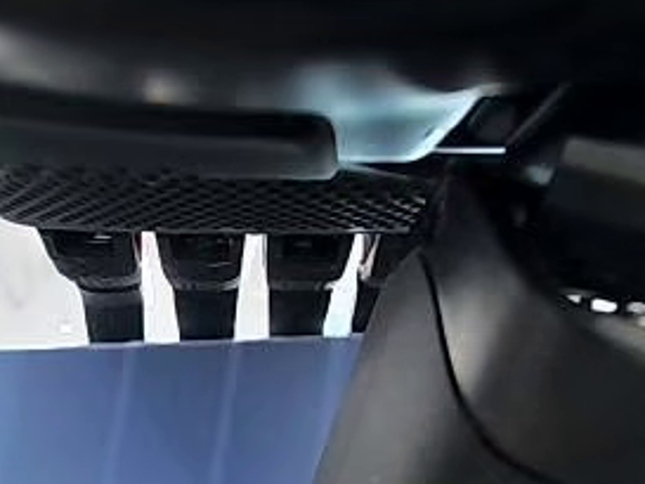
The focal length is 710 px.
* **pixel column 504, row 482 depth estimate:** 5.7 cm
* **greater camera distance (pixel column 12, row 194, pixel column 580, row 24):** pixel column 12, row 194
* **sensor-to-pixel column 178, row 367 distance:** 11.4 cm
* **pixel column 105, row 159 z distance from camera:** 6.1 cm
